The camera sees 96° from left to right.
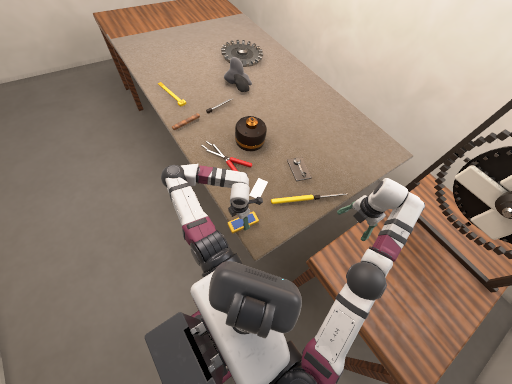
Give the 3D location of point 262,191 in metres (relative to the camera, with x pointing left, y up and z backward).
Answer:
(-0.036, 0.003, -1.291)

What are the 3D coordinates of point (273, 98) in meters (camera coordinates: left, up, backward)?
(-0.129, 0.690, -1.717)

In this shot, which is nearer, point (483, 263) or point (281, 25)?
point (483, 263)

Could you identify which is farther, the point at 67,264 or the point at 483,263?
the point at 67,264

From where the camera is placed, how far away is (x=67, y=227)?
1.82 m

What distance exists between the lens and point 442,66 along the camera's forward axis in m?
1.55

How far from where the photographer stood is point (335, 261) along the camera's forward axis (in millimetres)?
1133

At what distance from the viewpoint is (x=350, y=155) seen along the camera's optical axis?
4.926 feet

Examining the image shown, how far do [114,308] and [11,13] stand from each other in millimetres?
2904

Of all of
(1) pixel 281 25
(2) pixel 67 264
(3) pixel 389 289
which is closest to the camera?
(3) pixel 389 289

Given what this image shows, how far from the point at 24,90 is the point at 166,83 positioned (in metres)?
2.06

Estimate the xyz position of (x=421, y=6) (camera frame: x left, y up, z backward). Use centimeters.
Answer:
(-106.8, 119.7, -150.2)

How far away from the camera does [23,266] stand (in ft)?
5.41

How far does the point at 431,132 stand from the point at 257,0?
7.773 feet

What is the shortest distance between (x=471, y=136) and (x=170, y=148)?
7.257 ft

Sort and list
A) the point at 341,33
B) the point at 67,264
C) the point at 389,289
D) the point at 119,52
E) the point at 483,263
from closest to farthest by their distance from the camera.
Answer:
the point at 389,289 → the point at 483,263 → the point at 67,264 → the point at 119,52 → the point at 341,33

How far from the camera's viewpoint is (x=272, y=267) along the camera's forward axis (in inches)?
71.59

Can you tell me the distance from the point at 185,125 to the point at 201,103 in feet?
0.77

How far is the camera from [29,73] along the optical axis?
2.61 metres

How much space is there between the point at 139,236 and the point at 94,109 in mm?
1603

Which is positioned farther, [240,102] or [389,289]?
[240,102]

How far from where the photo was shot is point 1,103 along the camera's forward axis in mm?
2394

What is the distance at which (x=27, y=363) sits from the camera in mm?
1386
